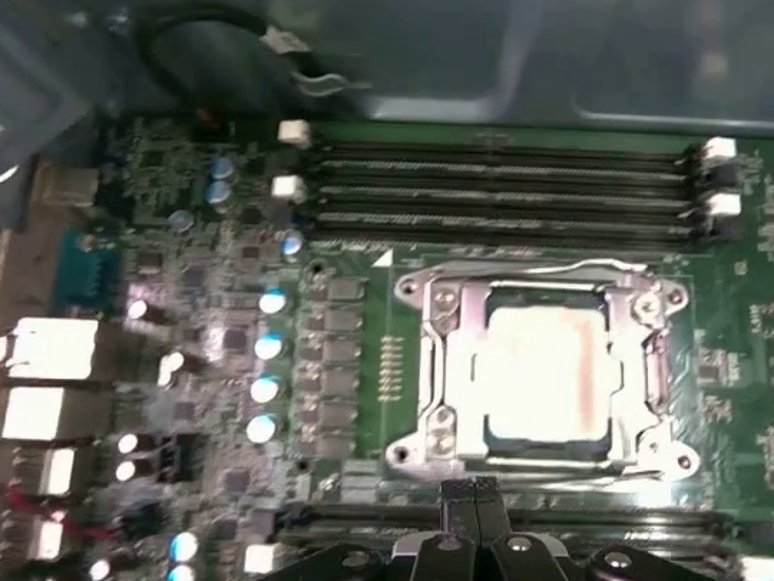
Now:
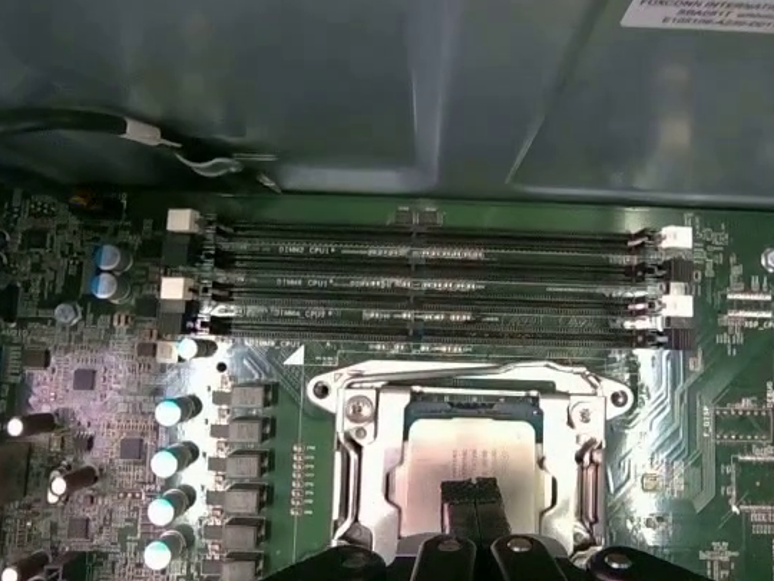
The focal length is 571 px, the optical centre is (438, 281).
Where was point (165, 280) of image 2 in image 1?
[278, 179]
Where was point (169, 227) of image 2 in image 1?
[281, 136]
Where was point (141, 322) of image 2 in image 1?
[245, 228]
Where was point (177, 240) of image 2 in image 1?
[287, 148]
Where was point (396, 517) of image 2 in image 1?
[480, 397]
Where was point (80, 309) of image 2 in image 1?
[192, 217]
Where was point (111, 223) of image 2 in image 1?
[220, 145]
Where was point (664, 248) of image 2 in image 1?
[709, 159]
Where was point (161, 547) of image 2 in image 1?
[264, 419]
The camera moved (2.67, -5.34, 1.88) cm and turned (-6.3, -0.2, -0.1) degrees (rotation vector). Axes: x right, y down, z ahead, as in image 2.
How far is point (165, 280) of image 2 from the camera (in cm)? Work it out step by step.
In image 1: (278, 179)
Lens distortion: small
Corrected for the turn = (278, 179) rotated by (6.3, 0.2, 0.1) degrees = (276, 112)
Parallax in y = 112 - 280 = -168 px
Pixels from centre = 112 - 281 = -169 px
Depth = (focal length * move down - pixels from centre * move ahead) / parallax = (571 * (-5.34) - (-169) * 1.88) / (-168) = (-3049.14 - (-317.72)) / (-168) = -2731.42 / (-168) = 16.3 cm
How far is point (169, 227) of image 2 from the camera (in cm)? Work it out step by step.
In image 1: (281, 136)
Lens distortion: small
Corrected for the turn = (281, 136) rotated by (6.3, 0.2, 0.1) degrees = (278, 67)
Parallax in y = 67 - 227 = -160 px
Pixels from centre = 67 - 281 = -214 px
Depth = (focal length * move down - pixels from centre * move ahead) / parallax = (571 * (-5.34) - (-214) * 1.88) / (-160) = (-3049.14 - (-402.32)) / (-160) = -2646.82 / (-160) = 16.5 cm
